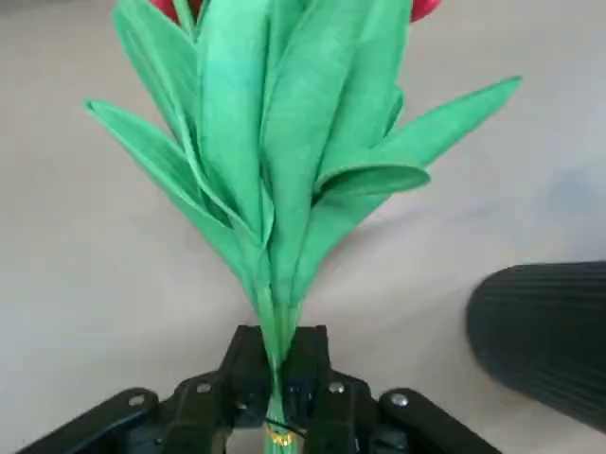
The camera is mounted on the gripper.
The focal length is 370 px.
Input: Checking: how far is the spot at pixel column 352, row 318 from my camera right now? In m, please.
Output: Somewhere near 0.275 m.
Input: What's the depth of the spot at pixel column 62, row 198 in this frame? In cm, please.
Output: Roughly 27.6 cm from the viewpoint.
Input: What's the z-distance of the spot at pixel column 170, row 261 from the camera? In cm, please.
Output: Maybe 27.4 cm.
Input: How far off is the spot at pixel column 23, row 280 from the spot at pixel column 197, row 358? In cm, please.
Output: 14.1 cm or so.
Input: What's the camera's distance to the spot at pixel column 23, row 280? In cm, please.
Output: 26.6 cm from the camera.
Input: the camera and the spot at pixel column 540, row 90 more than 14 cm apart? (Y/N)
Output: Y
